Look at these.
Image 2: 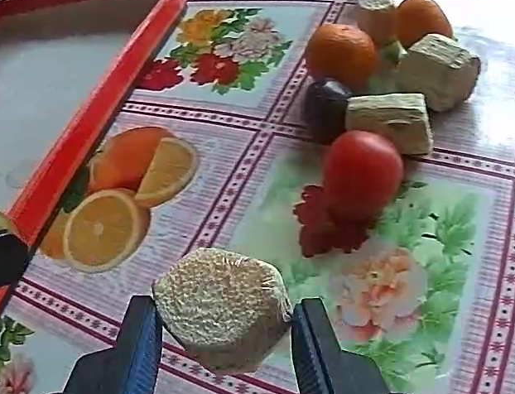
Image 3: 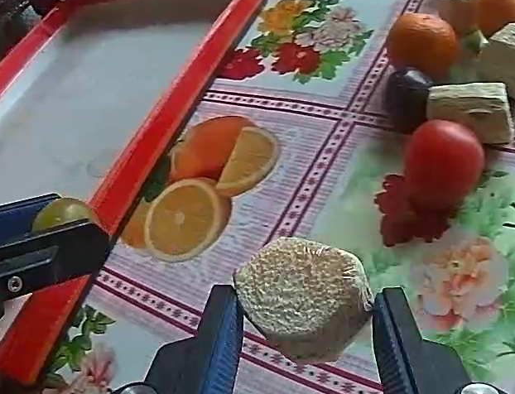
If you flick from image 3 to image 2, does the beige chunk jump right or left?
left
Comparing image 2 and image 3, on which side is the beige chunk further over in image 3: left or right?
right
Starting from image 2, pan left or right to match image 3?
left
